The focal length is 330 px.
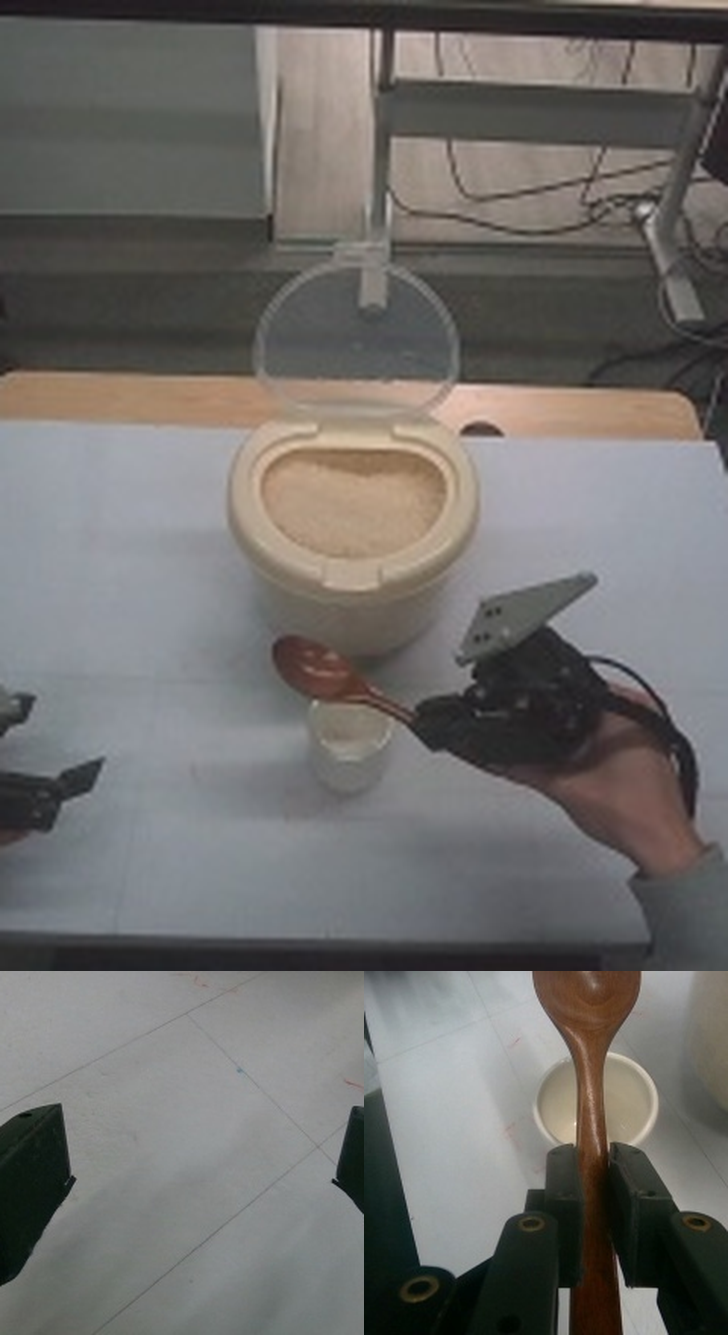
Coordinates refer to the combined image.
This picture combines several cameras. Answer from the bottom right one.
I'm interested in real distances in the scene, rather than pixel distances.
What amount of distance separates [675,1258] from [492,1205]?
17.5 cm

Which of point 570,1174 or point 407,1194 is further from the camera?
point 407,1194

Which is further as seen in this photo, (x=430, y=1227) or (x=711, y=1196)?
(x=430, y=1227)

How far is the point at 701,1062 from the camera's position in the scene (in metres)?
0.20

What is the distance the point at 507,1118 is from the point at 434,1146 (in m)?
0.06

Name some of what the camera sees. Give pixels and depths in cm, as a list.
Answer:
- small white cup (628, 1103): 19.0 cm
- brown wooden spoon (590, 1062): 11.3 cm

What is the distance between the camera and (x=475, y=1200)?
229 mm

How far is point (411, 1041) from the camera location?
0.974 ft

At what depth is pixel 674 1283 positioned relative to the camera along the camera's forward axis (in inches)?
2.59

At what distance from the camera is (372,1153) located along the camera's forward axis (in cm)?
33.4

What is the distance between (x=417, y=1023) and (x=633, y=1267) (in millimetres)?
304

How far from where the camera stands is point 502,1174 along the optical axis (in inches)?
9.18

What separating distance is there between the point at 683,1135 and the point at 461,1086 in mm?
174

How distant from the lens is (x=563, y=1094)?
0.19 m

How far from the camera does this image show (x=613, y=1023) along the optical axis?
11.8cm

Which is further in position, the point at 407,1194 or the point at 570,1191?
the point at 407,1194

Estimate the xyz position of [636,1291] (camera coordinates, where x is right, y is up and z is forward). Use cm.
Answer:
(5.3, -8.1, 19.0)

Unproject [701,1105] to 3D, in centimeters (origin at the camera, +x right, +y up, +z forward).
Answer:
(11.1, 3.4, 22.9)
